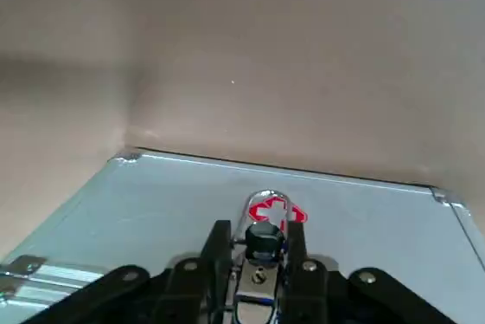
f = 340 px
[request] Gripper needs to face the chrome latch @ (254, 304). What's the shift across and up/down? Reply in plain English.
[reply] Move the gripper 0 mm left and 13 mm down.
[request] please estimate depth for the chrome latch @ (254, 304)
Reply in plain English.
[reply] Roughly 128 mm.
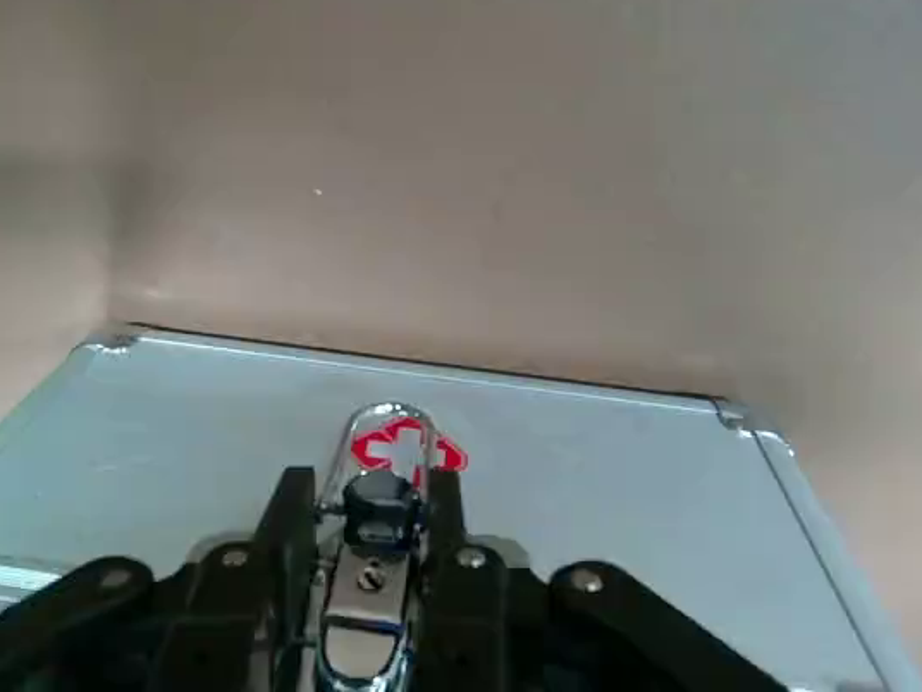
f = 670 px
[request] please estimate depth for the silver clasp @ (372, 596)
Reply in plain English.
[reply] Roughly 134 mm.
